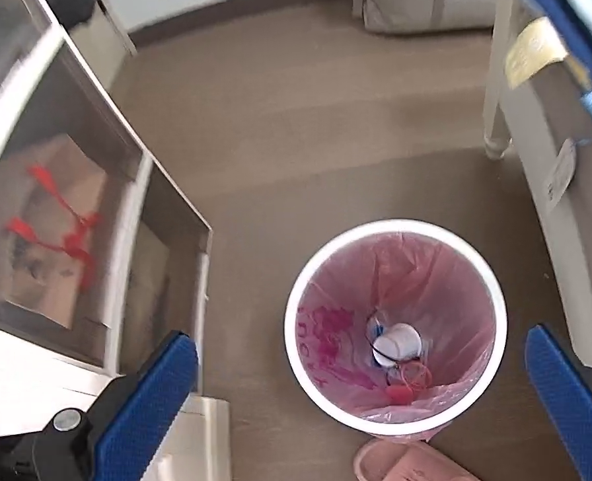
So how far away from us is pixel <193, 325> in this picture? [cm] Estimated at 81.2 centimeters.
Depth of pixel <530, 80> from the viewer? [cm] It's 44.0 centimeters away.
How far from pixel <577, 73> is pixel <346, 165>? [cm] The distance is about 62.2 centimeters.
